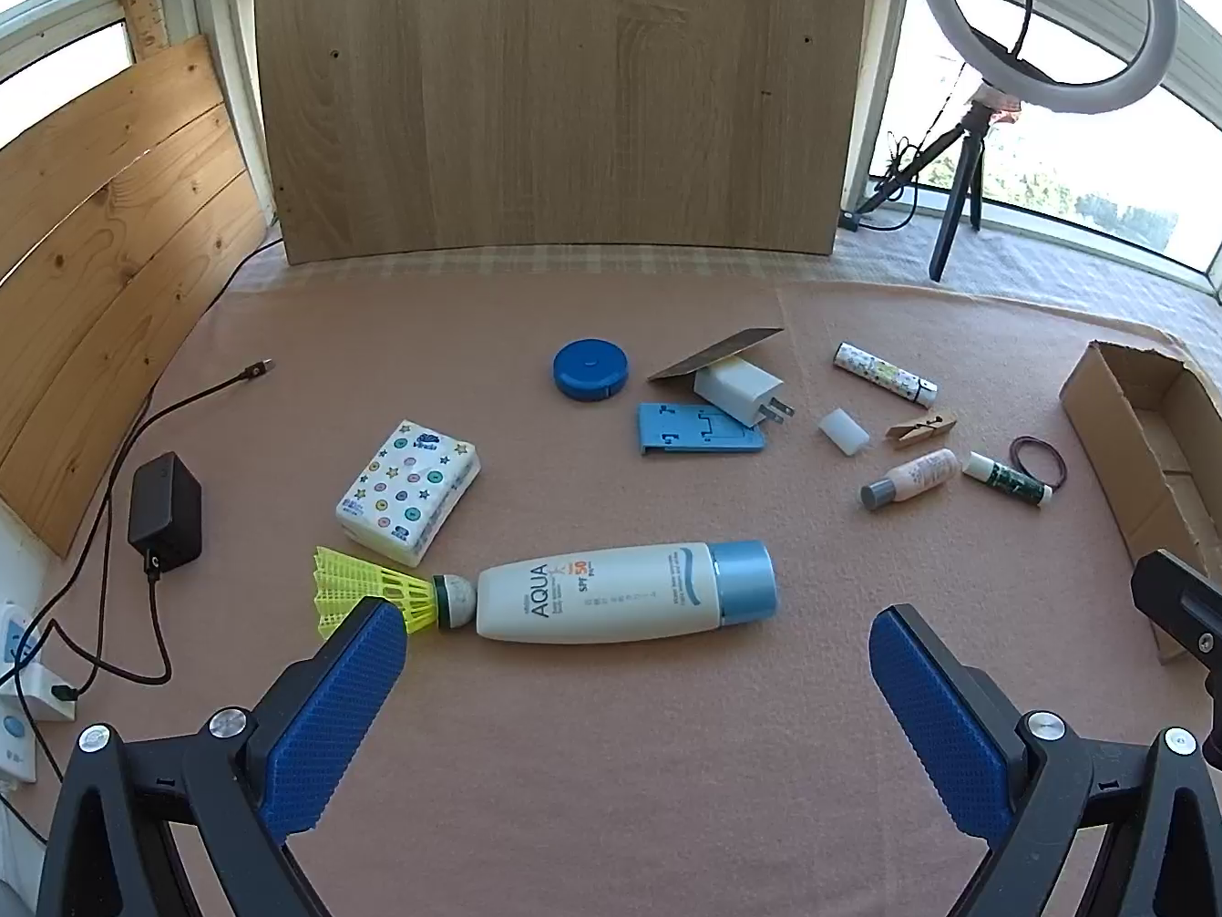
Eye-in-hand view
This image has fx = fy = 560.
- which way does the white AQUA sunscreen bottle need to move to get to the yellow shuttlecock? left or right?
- left
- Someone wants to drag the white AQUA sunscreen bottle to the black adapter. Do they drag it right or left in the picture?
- left
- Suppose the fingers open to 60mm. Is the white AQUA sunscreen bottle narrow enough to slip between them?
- yes
